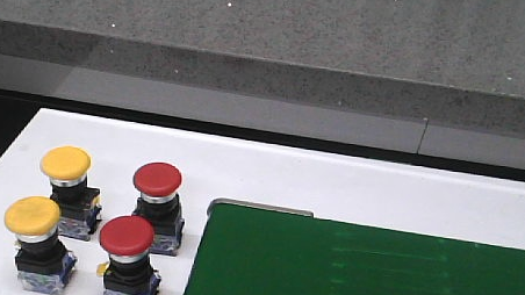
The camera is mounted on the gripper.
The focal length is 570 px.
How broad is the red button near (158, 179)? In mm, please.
37mm
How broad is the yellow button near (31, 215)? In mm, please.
37mm
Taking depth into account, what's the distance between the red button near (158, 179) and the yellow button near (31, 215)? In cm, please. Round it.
10cm
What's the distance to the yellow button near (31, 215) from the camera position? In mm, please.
407mm
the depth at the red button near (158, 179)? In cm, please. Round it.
45cm
